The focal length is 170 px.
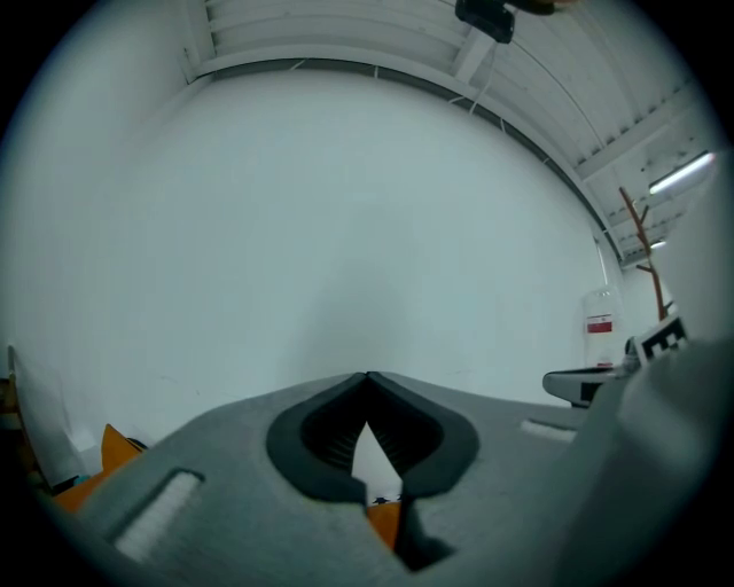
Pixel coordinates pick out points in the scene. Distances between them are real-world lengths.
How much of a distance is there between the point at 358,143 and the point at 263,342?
2.296ft

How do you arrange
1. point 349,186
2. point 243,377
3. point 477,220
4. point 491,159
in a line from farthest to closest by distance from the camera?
point 491,159 → point 477,220 → point 349,186 → point 243,377

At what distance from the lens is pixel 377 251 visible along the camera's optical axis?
0.44 m

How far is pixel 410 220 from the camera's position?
0.48 metres

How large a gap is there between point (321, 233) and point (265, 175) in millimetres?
279

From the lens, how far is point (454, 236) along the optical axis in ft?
1.64

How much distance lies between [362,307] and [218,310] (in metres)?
0.35

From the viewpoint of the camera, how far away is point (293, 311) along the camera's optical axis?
37.0 centimetres

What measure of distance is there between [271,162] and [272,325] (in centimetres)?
50.4

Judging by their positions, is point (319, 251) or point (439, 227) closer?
point (319, 251)

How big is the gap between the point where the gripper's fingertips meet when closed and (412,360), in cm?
32.5

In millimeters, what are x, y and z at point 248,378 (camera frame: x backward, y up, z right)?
(-322, -200, -268)

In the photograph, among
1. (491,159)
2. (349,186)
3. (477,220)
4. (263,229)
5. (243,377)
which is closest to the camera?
(243,377)

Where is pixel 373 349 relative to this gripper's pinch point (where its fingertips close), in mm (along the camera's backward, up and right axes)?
(-275, -81, 6)

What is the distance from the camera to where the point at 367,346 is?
384mm

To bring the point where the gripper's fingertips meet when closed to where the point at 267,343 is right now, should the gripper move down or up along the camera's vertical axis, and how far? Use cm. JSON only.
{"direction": "down", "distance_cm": 6.5}

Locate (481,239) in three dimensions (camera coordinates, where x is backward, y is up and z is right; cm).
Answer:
(-52.4, 17.8, 39.3)

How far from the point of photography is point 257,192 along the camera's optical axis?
41.0cm

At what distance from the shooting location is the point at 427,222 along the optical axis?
48.9 cm

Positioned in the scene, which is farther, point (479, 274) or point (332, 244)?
point (479, 274)

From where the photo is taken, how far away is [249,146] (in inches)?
17.18

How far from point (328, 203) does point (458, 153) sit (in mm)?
693

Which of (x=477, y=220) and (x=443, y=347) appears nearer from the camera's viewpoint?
(x=443, y=347)

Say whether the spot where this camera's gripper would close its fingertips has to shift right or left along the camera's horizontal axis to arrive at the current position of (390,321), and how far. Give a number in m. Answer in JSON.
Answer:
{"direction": "right", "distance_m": 0.047}

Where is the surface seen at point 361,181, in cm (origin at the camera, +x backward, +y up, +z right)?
(-47.7, 33.2, -1.7)

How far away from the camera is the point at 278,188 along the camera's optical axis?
1.389 ft

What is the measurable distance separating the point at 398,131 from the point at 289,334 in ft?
2.85
